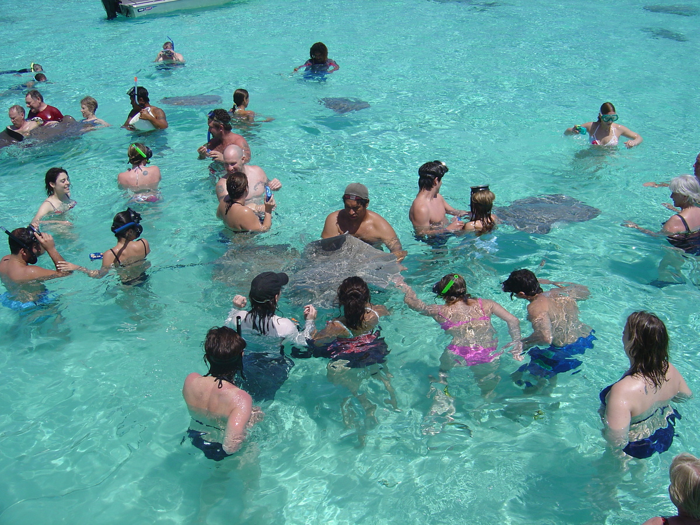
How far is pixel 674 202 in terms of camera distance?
6.00 meters

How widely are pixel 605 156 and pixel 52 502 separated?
9.47 metres

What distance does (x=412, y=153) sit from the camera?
9.54 meters

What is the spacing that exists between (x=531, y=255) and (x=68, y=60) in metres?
15.5

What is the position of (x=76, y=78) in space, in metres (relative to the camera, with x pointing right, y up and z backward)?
(-7.75, 5.21, -14.03)

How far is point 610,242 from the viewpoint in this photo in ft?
22.4

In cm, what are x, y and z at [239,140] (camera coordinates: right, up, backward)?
(-184, 202, -825)

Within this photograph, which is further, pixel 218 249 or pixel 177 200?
pixel 177 200

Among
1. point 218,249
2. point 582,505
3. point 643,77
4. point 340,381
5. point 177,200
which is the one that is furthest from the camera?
point 643,77

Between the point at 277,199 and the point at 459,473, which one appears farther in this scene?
the point at 277,199

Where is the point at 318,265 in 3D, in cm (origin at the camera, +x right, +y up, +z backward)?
(-37, -4, -571)

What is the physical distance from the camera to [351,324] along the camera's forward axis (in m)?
4.36

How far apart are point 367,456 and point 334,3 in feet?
67.6

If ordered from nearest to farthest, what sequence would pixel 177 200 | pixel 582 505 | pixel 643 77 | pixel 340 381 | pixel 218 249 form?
1. pixel 582 505
2. pixel 340 381
3. pixel 218 249
4. pixel 177 200
5. pixel 643 77

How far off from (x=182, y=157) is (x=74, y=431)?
6.27m

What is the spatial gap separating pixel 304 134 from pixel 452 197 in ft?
12.5

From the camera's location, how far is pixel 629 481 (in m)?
3.81

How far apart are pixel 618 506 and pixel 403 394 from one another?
1902 mm

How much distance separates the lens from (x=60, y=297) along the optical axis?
603 centimetres

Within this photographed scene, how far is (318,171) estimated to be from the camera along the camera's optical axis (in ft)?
29.8

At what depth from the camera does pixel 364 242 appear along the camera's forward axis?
580 centimetres

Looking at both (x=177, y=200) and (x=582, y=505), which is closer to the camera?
(x=582, y=505)

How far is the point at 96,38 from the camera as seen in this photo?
1727 centimetres
